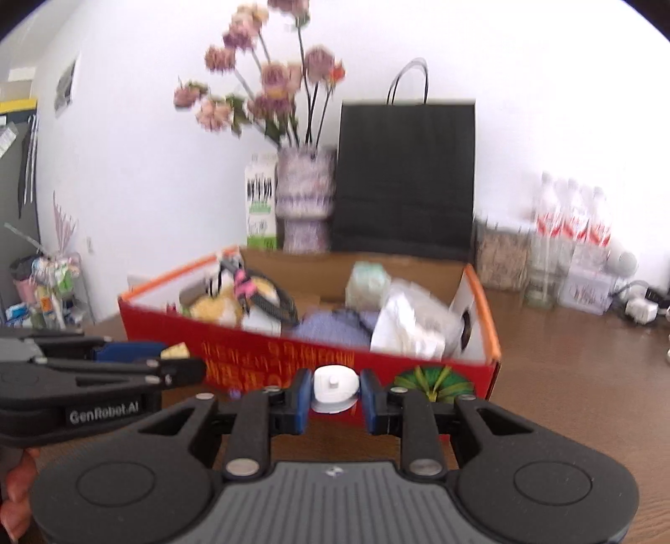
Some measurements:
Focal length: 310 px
(1) Which is the more faraway one, the spot at pixel 232,330 or the small white round plastic cap at 333,386?
Solution: the spot at pixel 232,330
(2) Kindly provide the distance between the spot at pixel 319,211 and the small white round plastic cap at 333,386. [m]
Solution: 0.519 m
(3) what is distance between the spot at pixel 364,68 and the spot at pixel 357,205
[m]
Solution: 0.338 m
(4) I'd like the distance from the camera to the spot at pixel 357,205. [m]
Solution: 0.560 m
